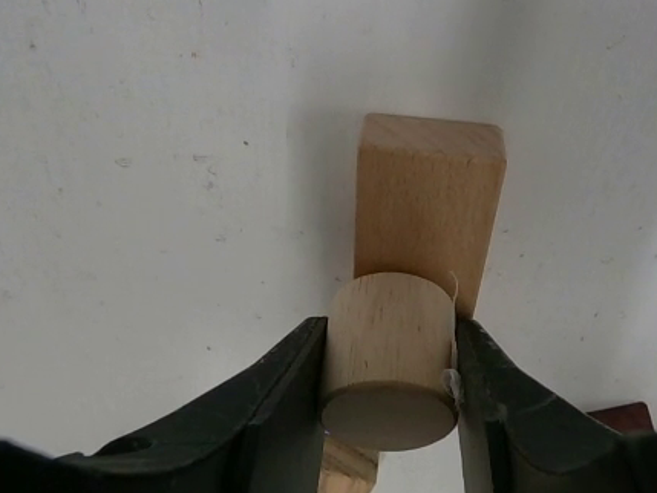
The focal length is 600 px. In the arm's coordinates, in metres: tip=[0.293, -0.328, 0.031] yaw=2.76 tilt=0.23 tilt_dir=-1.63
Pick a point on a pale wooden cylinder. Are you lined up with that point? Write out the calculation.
Pale wooden cylinder: pixel (388, 403)
Where the gripper would land: (389, 331)
Error right in the image ≈ 0.002 m
Error up in the image ≈ 0.008 m (measured parallel to the ground, though from here the point appears below the landing spot)
Image right, in the arm's axes = (cos(yaw), sin(yaw)) = (cos(2.76), sin(2.76)) = (-0.928, 0.372)
Image up, in the arm's axes = (-sin(yaw), cos(yaw)) = (-0.372, -0.928)
Move = error right * image right + error up * image up = 0.002 * (-0.928, 0.372) + 0.008 * (-0.372, -0.928) = (-0.005, -0.007) m
Target = tip + move = (0.293, -0.328) + (-0.005, -0.007) = (0.288, -0.335) m
Length of the move = sqrt((-0.005)^2 + (-0.007)^2) = 0.009 m
Lined up (within 0.02 m)? 0.009 < 0.02, so yes
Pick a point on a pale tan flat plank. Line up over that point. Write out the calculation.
Pale tan flat plank: pixel (429, 189)
Where the gripper would land: (389, 331)
Error right in the image ≈ 0.009 m
Error up in the image ≈ 0.041 m
Image right, in the arm's axes = (cos(yaw), sin(yaw)) = (cos(2.76), sin(2.76)) = (-0.928, 0.372)
Image up, in the arm's axes = (-sin(yaw), cos(yaw)) = (-0.372, -0.928)
Move = error right * image right + error up * image up = 0.009 * (-0.928, 0.372) + 0.041 * (-0.372, -0.928) = (-0.024, -0.035) m
Target = tip + move = (0.293, -0.328) + (-0.024, -0.035) = (0.269, -0.363) m
Length of the move = sqrt((-0.024)^2 + (-0.035)^2) = 0.042 m
Lined up before the move (within 0.02 m)? 0.042 >= 0.02, so no
